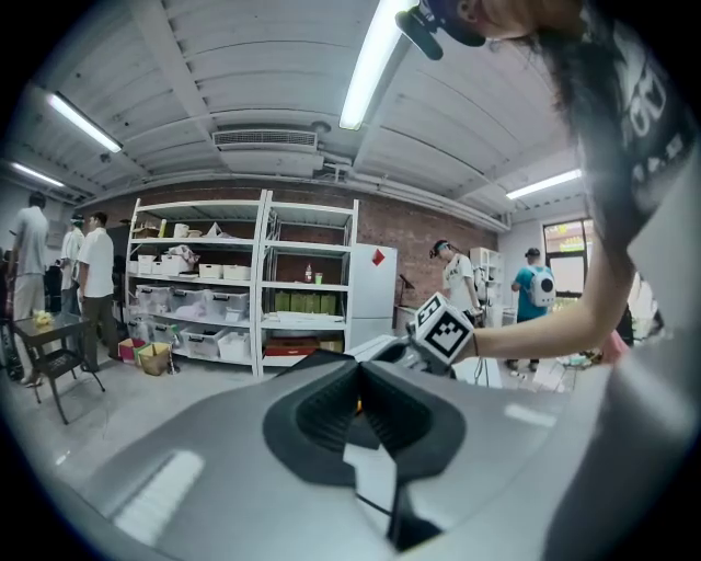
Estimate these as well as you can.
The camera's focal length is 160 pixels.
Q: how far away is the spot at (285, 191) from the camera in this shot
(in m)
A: 2.220m
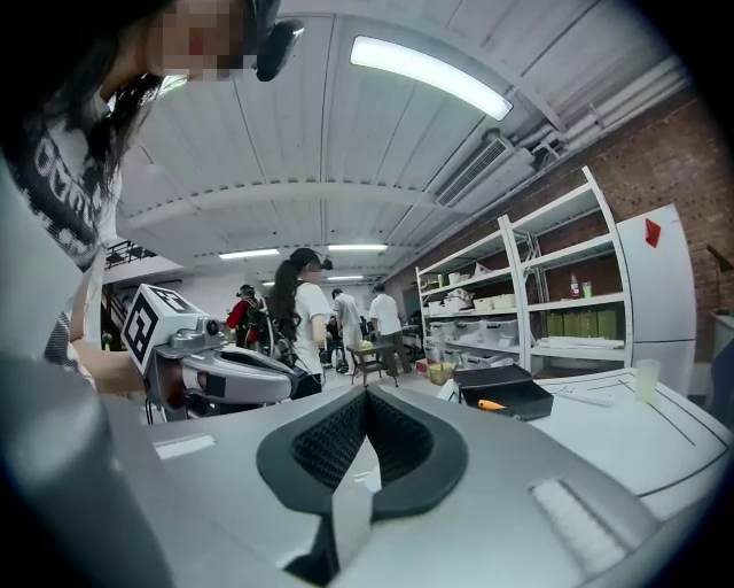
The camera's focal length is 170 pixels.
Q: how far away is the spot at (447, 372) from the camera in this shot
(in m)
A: 2.258m
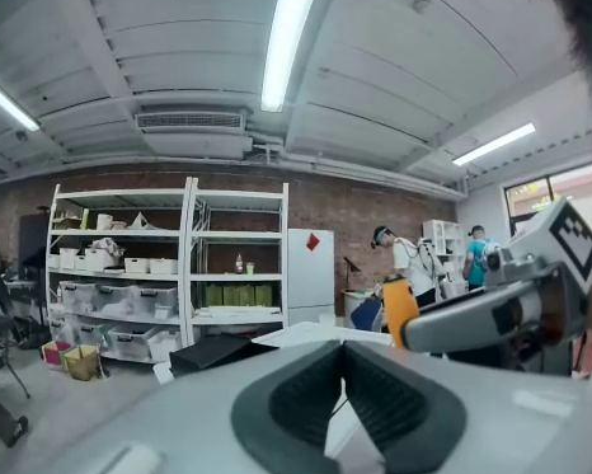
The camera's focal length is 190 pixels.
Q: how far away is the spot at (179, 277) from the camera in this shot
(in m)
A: 1.773m
